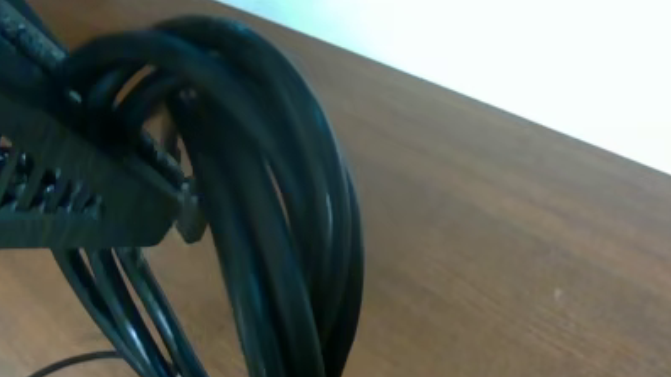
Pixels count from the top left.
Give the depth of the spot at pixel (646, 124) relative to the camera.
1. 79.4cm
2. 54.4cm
2
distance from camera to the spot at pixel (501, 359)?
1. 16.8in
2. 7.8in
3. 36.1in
1
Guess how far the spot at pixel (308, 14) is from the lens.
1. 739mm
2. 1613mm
1
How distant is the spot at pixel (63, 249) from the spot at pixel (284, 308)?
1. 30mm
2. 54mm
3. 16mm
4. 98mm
2
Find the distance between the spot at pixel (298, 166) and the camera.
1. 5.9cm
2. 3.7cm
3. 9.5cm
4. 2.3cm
3
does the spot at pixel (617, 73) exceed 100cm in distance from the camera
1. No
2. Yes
1
